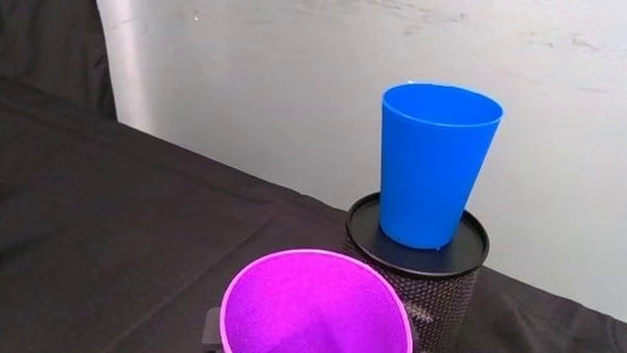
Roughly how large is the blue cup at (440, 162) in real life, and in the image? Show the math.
Actual size ≈ 9.4 cm
Edge pixels: (438, 247), (443, 85)
Size in pixels = sqrt((443 - 438)^2 + (247 - 85)^2) = 162 px
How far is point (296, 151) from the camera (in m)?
0.87
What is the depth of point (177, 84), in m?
0.97
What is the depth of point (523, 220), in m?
0.69
